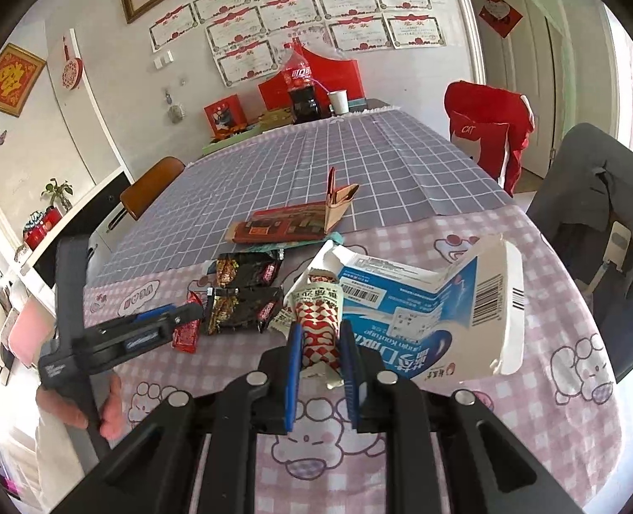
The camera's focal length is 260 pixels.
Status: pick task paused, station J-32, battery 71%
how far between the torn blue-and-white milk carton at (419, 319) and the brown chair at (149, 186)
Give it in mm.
997

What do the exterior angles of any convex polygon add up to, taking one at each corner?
They always add up to 360 degrees.

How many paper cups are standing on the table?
One paper cup.

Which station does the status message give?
Station J-32.

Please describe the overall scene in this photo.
A gripper reaches over a table covered with checked cloths, where snack packets and an open box are lying. Another gripper and part of a person's hand are on the left. Certificates hang on the wall at the back, and there are chairs around the table.

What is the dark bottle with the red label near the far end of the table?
It looks like a bottle of cola.

